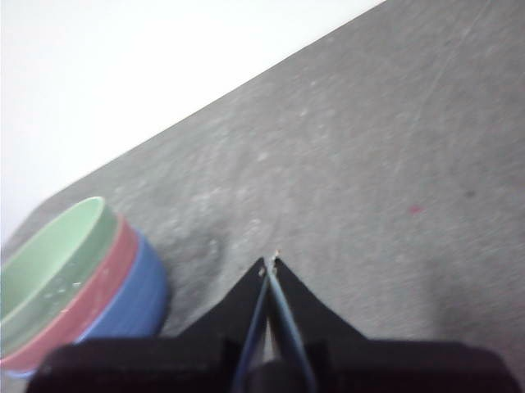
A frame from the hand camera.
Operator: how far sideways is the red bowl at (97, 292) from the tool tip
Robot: Approximately 125 mm left.
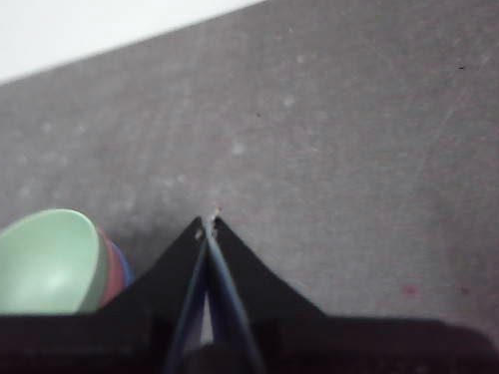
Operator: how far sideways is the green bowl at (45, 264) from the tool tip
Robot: Approximately 160 mm left.
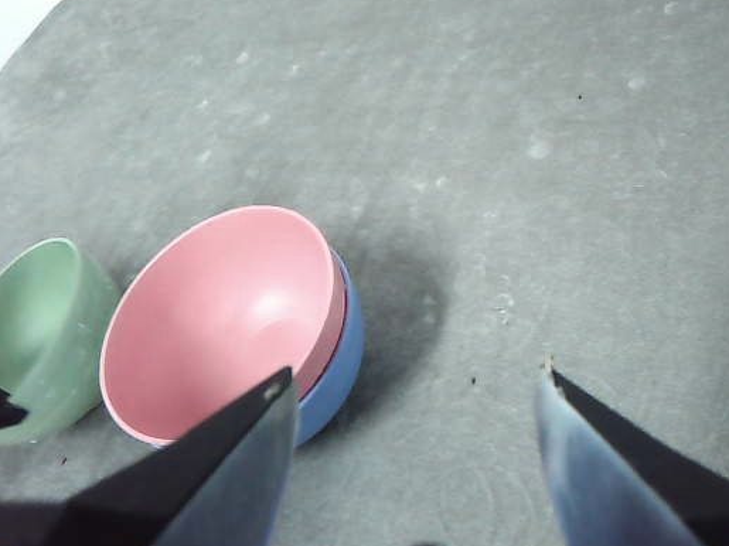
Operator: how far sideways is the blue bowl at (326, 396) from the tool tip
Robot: Approximately 47 mm left.
